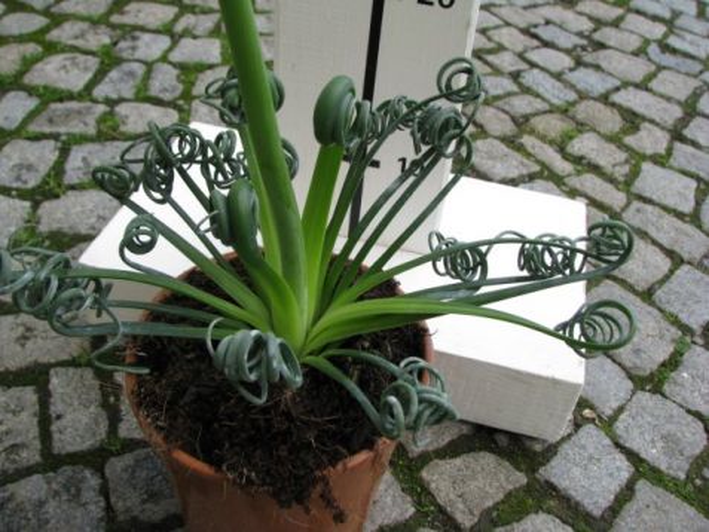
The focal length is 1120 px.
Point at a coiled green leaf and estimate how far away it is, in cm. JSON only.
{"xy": [254, 361], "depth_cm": 46.4}
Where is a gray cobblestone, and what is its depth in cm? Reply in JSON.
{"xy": [660, 433], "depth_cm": 75.7}
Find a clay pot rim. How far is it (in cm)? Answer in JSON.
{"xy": [210, 468], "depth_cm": 53.3}
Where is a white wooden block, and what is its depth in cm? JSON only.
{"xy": [460, 342], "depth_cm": 70.9}
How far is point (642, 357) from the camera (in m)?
0.81
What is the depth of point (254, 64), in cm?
45.4
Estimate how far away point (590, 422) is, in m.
0.76
